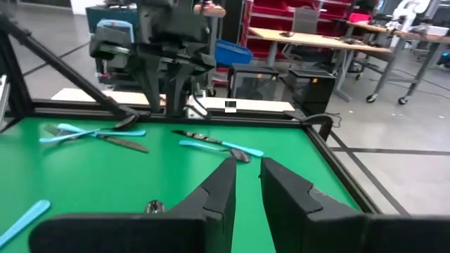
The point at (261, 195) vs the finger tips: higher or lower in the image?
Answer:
lower
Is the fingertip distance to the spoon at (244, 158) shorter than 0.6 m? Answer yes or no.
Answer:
yes
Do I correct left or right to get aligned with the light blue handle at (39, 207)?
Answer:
left
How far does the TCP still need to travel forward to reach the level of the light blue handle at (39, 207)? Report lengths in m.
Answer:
roughly 0.177 m
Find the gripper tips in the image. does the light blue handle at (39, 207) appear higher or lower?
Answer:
lower
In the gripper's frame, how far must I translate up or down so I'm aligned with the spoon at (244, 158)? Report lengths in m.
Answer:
0.181 m down
